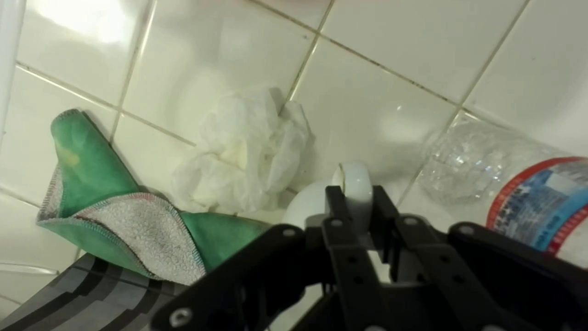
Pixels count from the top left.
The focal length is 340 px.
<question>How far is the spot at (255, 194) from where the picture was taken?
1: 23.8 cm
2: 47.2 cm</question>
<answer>1</answer>
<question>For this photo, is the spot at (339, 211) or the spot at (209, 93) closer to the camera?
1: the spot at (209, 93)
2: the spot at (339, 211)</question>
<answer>2</answer>
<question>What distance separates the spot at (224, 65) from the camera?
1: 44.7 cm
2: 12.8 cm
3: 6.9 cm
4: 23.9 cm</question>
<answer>4</answer>
